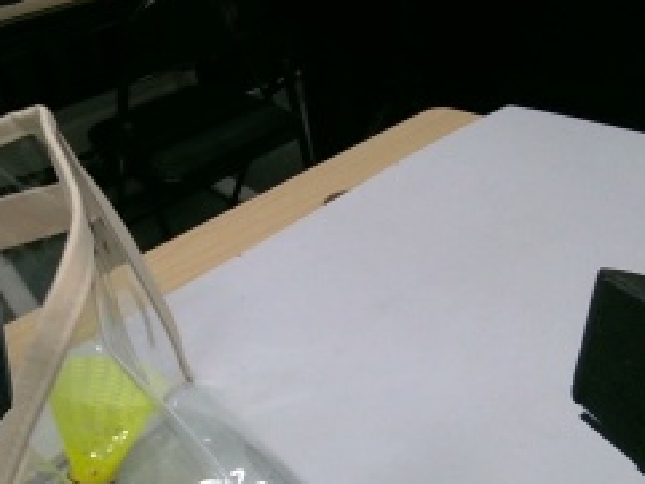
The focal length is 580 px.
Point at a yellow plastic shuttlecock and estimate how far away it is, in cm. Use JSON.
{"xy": [100, 402], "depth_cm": 30.3}
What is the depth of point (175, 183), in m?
1.20
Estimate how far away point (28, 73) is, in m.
1.56
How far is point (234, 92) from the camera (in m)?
1.44
